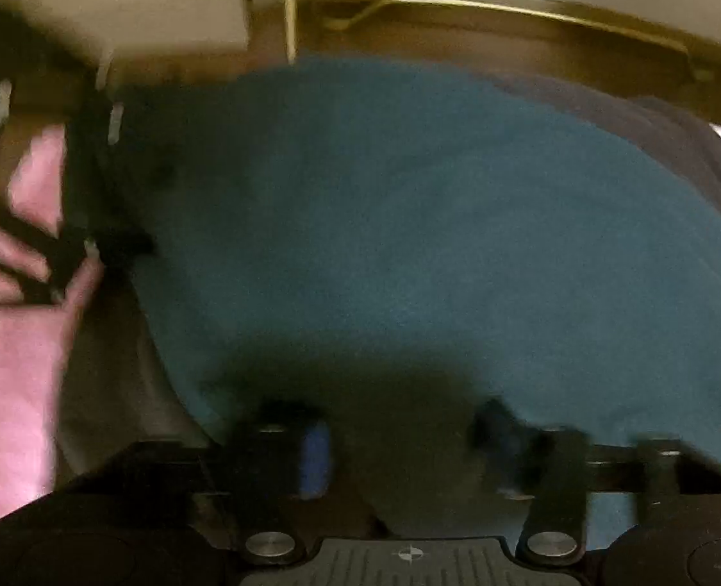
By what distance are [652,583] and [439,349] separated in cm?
11.7

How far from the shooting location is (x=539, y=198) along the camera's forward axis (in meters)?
0.18

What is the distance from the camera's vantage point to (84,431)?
20.5cm

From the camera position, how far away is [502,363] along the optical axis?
6.26 inches

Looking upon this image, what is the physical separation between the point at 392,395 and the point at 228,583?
0.351 feet

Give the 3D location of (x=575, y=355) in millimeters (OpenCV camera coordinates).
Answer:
(79, 24, 162)

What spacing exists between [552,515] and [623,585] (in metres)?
0.02

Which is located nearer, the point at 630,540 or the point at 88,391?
the point at 630,540

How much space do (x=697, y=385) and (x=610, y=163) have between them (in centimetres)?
10.5

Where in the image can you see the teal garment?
(443, 232)

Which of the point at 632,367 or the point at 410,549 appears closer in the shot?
the point at 410,549

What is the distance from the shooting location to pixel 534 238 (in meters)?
0.18

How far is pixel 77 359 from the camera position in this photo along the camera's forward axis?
0.22 meters

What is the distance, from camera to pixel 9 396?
0.21m

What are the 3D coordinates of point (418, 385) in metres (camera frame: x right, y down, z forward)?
(0.019, 0.031, 0.155)

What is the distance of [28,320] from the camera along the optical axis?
0.725 feet

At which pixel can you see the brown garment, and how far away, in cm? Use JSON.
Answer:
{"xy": [698, 136], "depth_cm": 27.5}

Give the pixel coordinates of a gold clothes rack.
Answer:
(507, 8)

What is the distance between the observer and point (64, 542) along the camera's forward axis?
5.2 centimetres
